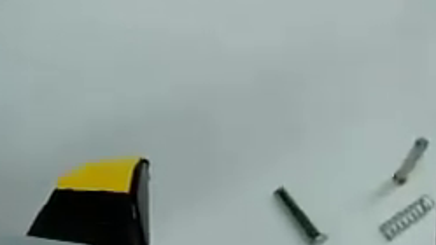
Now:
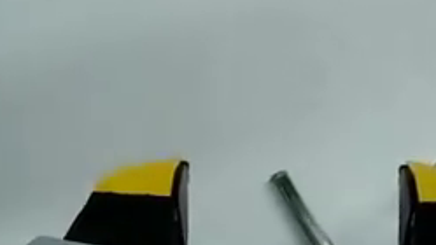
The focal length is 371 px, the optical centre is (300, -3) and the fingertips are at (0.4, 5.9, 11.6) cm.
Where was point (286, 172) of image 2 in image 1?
[283, 187]
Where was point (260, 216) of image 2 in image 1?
[265, 221]
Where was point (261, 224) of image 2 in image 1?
[267, 227]
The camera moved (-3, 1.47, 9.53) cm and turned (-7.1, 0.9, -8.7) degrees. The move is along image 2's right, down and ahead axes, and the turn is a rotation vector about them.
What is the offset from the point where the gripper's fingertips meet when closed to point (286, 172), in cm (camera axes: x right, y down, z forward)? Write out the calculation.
In image 1: (283, 187)
Lens distortion: too large to triangulate
Depth by eye ≈ 19.7 cm
Right of the camera ≈ -0.8 cm
Down from the camera ≈ 10.1 cm
From the fingertips = (right, down, depth) - fingertips = (-0.8, 10.1, 19.7) - (0.4, 5.9, 11.6) = (-1.2, 4.2, 8.1) cm
Is that point where the fingertips would close? no
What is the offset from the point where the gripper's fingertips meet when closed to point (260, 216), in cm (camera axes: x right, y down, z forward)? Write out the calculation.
In image 1: (265, 221)
Lens distortion: too large to triangulate
Depth by eye ≈ 18.2 cm
Right of the camera ≈ -2.3 cm
Down from the camera ≈ 12.3 cm
From the fingertips = (right, down, depth) - fingertips = (-2.3, 12.3, 18.2) - (0.4, 5.9, 11.6) = (-2.7, 6.4, 6.6) cm
Is that point where the fingertips would close? no
